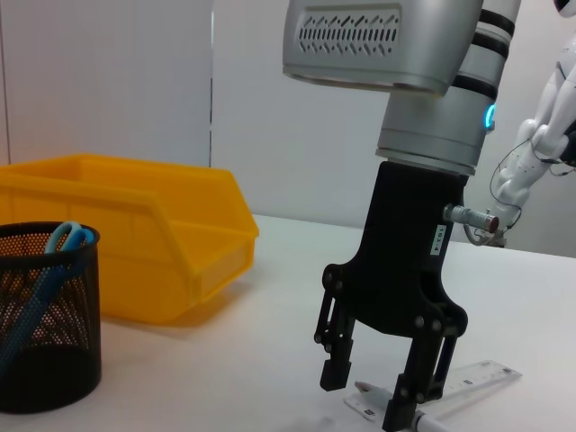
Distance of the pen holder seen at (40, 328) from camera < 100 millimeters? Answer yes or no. no
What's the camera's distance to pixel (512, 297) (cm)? It's roughly 58.6 centimeters from the lens.
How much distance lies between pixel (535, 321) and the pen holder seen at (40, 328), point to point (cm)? Straight line: 43.4 centimeters.
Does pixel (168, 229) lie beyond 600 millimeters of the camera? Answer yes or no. no
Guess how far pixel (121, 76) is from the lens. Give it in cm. The camera is 65.6 centimeters from pixel (121, 76).
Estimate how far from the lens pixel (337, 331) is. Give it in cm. The camera is 33.1 centimeters from pixel (337, 331).
